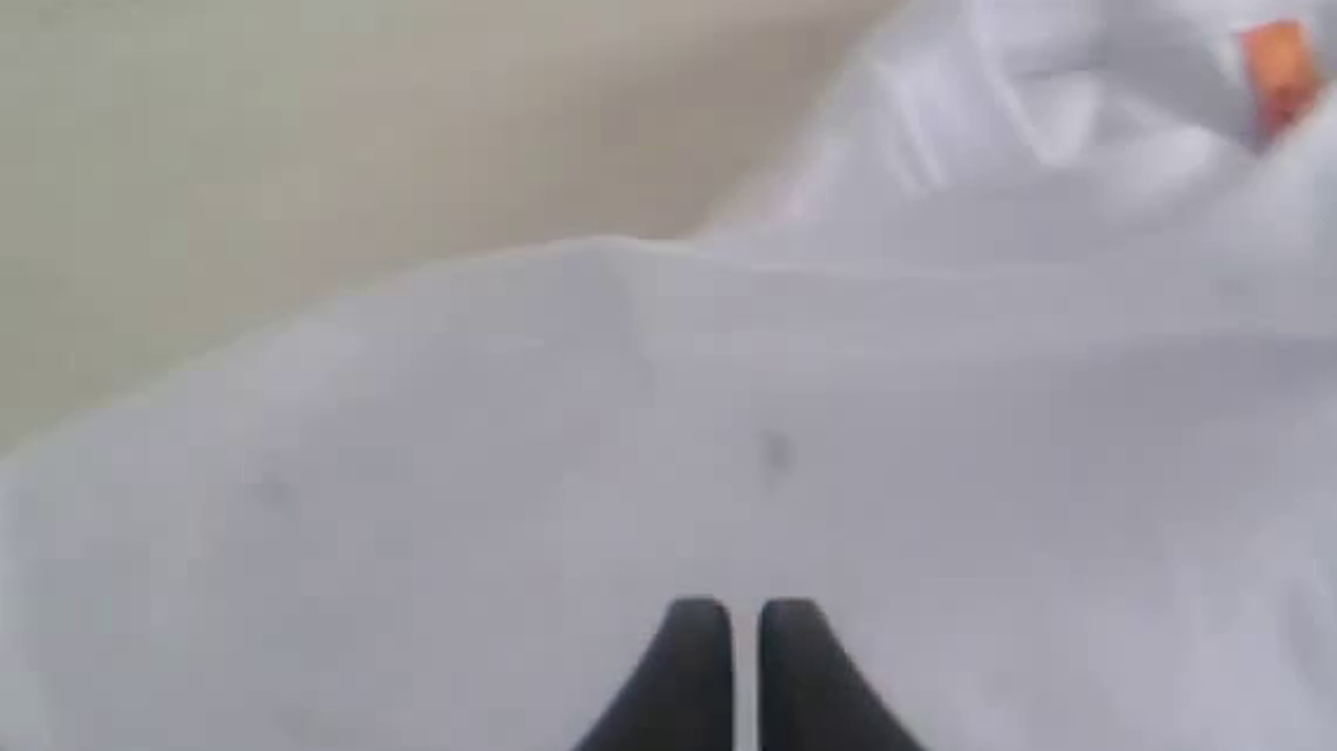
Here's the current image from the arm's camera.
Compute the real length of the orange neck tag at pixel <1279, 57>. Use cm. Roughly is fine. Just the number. 2
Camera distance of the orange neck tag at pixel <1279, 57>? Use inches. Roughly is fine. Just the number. 8
